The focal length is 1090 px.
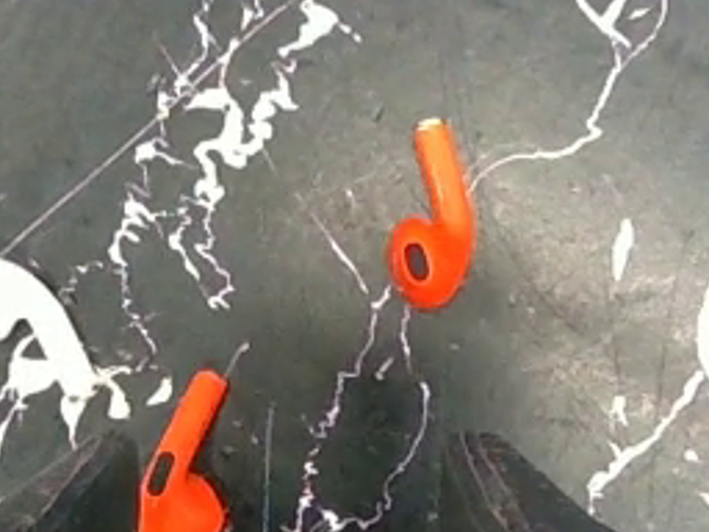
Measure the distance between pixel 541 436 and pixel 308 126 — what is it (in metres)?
0.069

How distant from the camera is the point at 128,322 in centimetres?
19.7

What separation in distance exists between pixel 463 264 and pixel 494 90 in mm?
32

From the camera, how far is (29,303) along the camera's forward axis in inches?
7.72

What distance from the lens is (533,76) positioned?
0.194 meters

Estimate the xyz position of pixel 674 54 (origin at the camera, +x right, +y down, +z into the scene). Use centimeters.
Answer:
(5.6, -3.7, 19.3)

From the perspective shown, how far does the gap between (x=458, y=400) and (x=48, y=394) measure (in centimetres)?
7.4

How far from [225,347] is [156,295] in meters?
0.016

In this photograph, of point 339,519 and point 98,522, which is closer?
point 98,522

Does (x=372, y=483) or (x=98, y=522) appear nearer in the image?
(x=98, y=522)

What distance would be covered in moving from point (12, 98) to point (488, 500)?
0.129 metres

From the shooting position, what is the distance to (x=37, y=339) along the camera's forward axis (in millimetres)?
198

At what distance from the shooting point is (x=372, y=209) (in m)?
0.195

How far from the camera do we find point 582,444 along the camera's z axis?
191 millimetres

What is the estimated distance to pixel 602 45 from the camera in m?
0.194

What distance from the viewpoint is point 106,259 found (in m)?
0.198

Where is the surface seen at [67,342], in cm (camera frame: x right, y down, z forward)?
(-5.2, 1.4, 19.6)

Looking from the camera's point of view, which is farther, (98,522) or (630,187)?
(630,187)

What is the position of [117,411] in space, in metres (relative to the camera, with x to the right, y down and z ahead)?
(-0.043, 0.026, 0.197)

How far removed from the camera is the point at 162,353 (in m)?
0.196

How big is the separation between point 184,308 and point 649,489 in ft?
0.290
